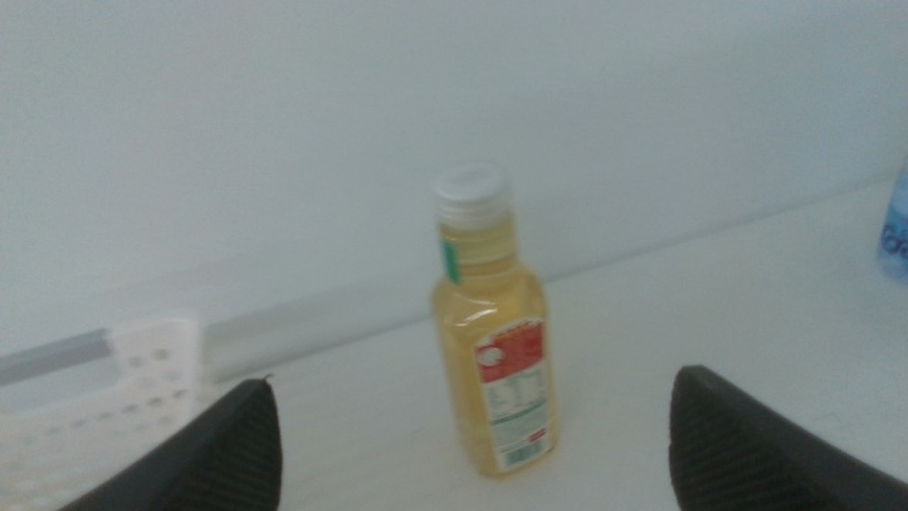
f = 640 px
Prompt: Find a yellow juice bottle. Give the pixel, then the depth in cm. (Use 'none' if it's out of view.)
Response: (490, 341), 33.5 cm

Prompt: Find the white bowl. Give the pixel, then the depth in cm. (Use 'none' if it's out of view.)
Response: none

